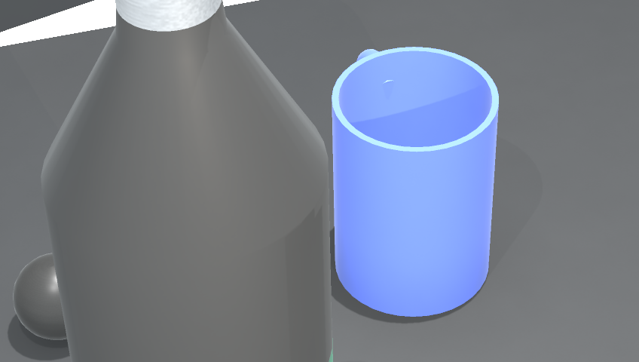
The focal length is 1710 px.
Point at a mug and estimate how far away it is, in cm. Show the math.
Pixel: (413, 194)
Endpoints: (415, 47), (415, 316)
Size in pixels = 316 − 47 = 269 px
Real size ≈ 12.5 cm
Distance from the camera = focal length × real size / size in pixels = 1710 × 12.5 / 269 = 79.5 cm
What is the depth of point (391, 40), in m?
0.957
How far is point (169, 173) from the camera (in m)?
0.485
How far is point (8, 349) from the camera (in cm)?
78.6
